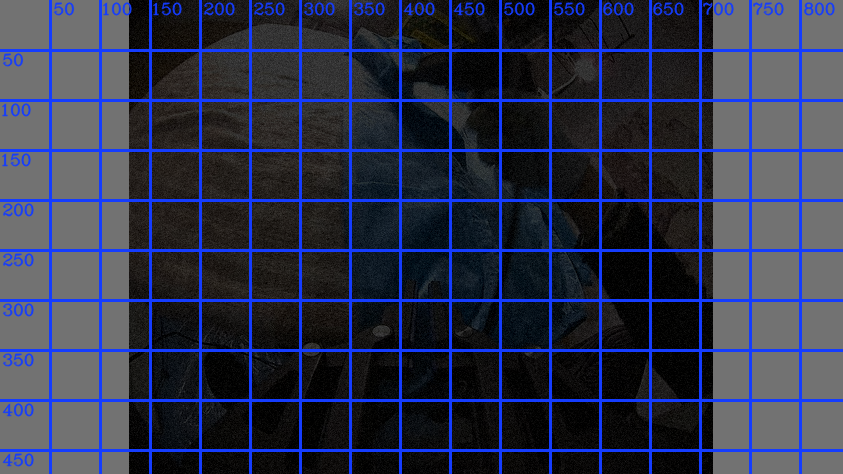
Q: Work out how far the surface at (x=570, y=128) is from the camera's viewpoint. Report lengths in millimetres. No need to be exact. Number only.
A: 1350
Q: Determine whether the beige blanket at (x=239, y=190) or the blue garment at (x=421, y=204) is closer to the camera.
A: beige blanket
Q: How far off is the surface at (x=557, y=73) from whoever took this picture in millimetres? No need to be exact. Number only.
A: 1053
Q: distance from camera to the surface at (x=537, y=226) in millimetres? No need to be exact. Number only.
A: 397
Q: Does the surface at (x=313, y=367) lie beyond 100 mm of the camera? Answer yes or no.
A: no
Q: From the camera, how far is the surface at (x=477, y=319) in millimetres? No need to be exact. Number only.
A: 185
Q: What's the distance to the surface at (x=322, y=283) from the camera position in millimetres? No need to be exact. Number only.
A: 139
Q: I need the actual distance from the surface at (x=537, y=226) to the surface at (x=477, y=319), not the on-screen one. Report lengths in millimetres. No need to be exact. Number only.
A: 290
